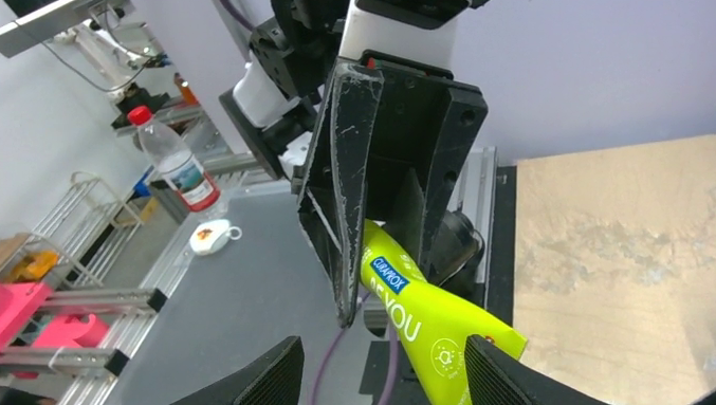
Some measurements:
Q: What distance is the surface at (672, 177) from the camera at? Tell me briefly.
A: Its depth is about 551 mm.
Q: Could you estimate how far the surface at (581, 256) is from the camera? Tell me briefly.
A: Close to 517 mm.
Q: Quick one: the surface at (178, 97) nearer the lens than the surface at (540, 268)? Answer yes or no.
A: no
Q: distance from camera to the surface at (527, 314)? Tell me briefly.
A: The camera is 489 mm from the surface at (527, 314).
Q: Estimate the camera's range to the surface at (659, 129). Tell me briefly.
A: Approximately 626 mm.
